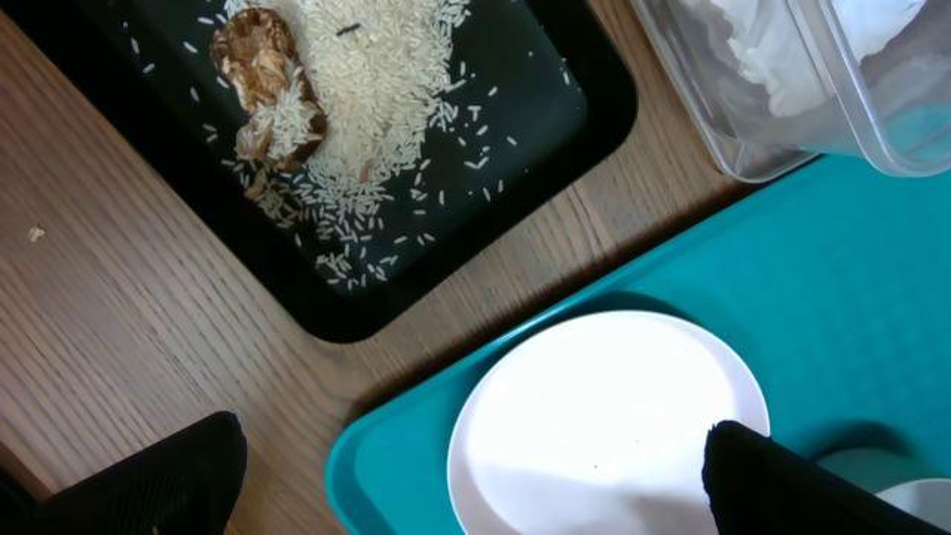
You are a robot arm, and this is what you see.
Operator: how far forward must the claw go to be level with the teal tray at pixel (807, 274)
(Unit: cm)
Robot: approximately 17.7 cm
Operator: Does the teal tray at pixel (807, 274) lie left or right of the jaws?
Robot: right
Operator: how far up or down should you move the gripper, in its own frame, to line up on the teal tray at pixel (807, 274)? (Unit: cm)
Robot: 5.2 cm down
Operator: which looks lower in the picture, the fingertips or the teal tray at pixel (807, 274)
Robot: the fingertips
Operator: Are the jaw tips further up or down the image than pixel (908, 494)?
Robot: up
